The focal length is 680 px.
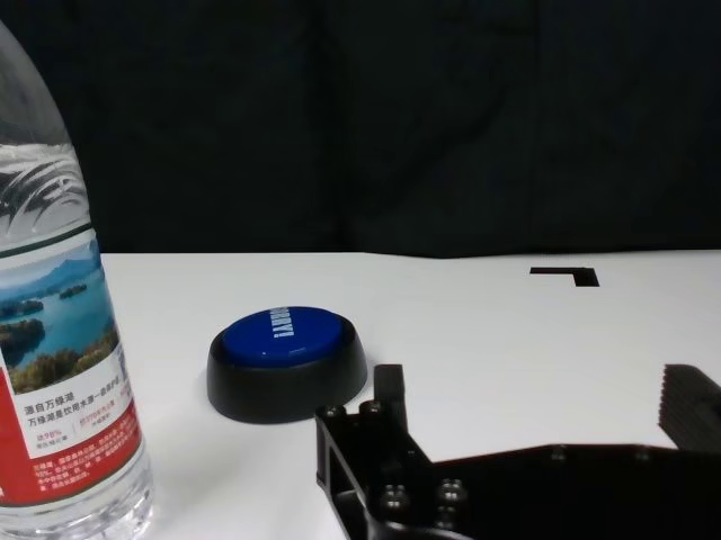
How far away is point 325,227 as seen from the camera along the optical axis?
0.621 m

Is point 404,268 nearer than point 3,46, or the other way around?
point 3,46

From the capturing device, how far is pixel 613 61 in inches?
19.15

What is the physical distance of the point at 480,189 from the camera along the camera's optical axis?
21.44 inches

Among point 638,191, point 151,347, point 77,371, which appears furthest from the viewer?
point 638,191

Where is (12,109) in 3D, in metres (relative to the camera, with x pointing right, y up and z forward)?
(-0.108, 0.051, 0.207)

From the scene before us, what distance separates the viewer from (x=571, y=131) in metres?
0.511

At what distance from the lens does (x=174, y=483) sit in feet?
0.998

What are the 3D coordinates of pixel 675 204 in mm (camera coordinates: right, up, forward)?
(233, 57, 526)

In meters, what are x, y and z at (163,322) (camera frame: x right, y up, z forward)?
(-0.147, -0.031, 0.485)

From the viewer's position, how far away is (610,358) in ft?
1.259

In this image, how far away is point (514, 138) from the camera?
0.524 metres

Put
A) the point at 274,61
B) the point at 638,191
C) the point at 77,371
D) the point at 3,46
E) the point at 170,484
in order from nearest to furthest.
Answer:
the point at 3,46 → the point at 77,371 → the point at 170,484 → the point at 638,191 → the point at 274,61

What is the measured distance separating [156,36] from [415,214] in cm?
25.2

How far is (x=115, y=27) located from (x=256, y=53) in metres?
0.112

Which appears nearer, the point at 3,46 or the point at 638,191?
the point at 3,46

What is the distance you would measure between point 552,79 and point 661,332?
0.671 feet

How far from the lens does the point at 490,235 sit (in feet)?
1.826

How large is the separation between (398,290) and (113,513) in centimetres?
29.1

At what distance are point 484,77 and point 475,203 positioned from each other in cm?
9.7

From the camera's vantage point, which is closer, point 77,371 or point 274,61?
point 77,371

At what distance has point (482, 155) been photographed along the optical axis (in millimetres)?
535

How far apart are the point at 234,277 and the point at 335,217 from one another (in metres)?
0.110
